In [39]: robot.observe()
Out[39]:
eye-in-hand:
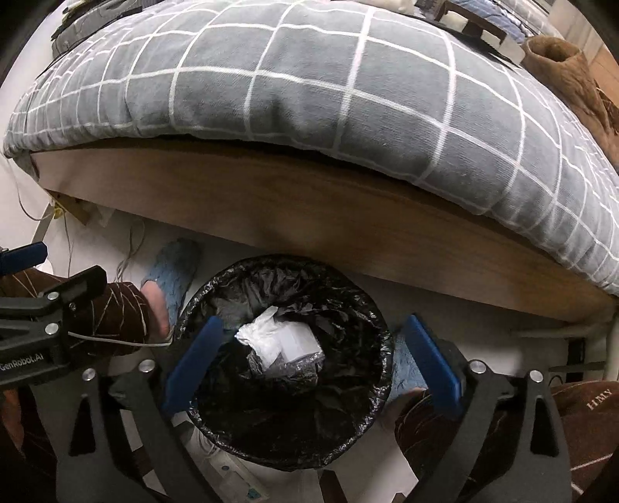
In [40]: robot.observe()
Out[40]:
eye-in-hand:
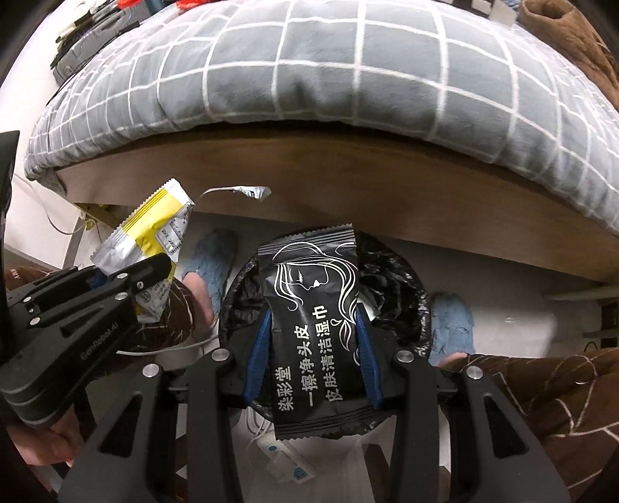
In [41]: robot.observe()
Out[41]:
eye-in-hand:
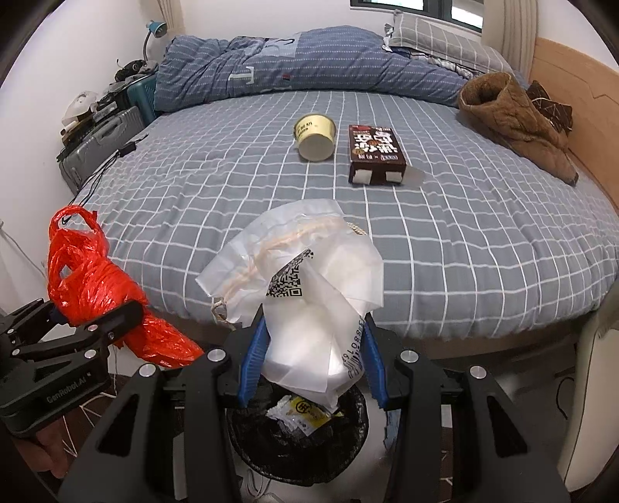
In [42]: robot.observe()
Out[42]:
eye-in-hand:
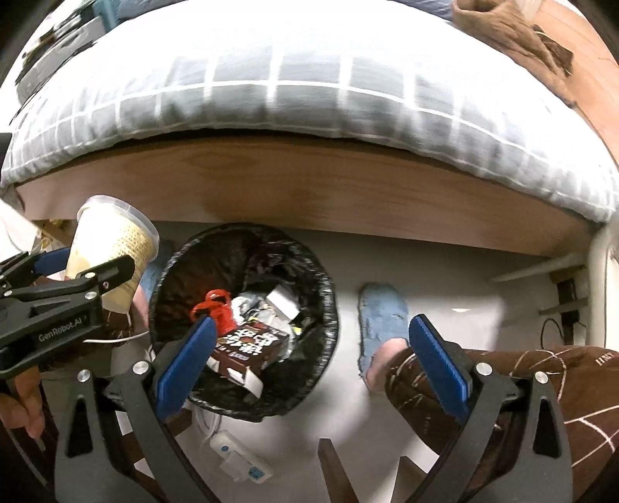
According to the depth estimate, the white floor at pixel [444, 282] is 60cm from the camera.
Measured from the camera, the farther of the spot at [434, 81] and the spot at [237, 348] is the spot at [237, 348].
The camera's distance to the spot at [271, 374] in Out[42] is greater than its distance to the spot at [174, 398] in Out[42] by 30cm.
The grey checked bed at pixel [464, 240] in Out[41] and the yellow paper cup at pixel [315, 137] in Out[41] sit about 30cm from each other.
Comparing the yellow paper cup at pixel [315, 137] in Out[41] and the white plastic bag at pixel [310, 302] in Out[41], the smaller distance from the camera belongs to the white plastic bag.
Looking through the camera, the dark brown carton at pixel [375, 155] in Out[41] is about 35cm away.
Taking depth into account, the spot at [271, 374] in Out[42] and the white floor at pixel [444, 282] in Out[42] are 52cm apart.
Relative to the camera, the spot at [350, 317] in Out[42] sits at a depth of 55cm.
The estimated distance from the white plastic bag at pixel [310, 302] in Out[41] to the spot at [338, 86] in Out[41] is 102cm.
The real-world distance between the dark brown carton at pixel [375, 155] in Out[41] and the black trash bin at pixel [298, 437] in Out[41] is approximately 69cm.
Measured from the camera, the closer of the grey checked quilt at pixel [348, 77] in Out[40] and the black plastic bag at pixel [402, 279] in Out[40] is the grey checked quilt.
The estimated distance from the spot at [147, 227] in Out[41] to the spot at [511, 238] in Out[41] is 62cm.
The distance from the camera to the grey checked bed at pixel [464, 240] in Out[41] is 29cm.
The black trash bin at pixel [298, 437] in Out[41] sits 50cm from the camera.
